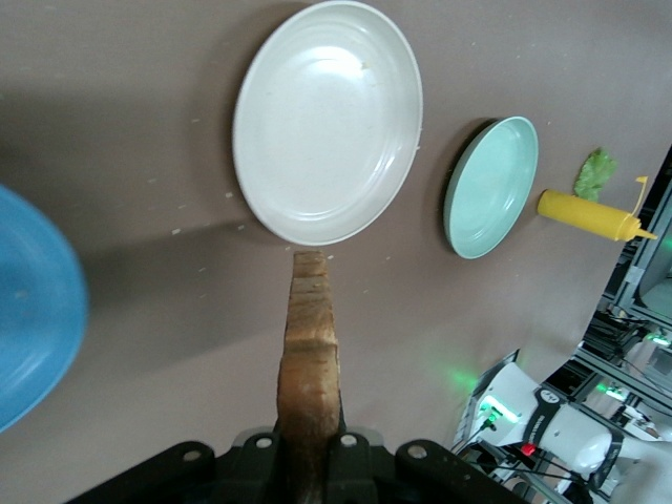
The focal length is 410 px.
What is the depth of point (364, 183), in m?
0.413
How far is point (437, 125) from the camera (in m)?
0.469
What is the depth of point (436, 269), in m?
0.599
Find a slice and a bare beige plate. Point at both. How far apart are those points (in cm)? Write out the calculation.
Slice: pixel (312, 348), depth ~ 13.0 cm
Bare beige plate: pixel (326, 120), depth ~ 35.4 cm
Difference across the image ~ 14.8 cm
Depth difference = 35.4 - 13.0 = 22.4 cm
Distance = sqrt(difference across the image**2 + depth difference**2) = sqrt(14.8**2 + 22.4**2) = 26.8 cm
